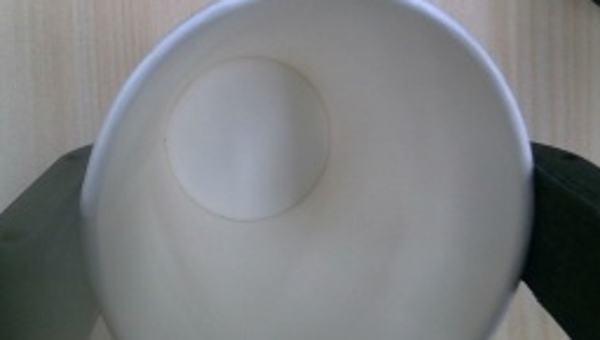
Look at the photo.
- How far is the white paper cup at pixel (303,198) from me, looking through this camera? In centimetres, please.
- 16.2 cm
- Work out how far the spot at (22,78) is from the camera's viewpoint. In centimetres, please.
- 15.6 cm
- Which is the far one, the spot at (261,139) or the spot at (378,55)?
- The spot at (261,139)
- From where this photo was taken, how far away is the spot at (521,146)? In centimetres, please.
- 8.5 cm
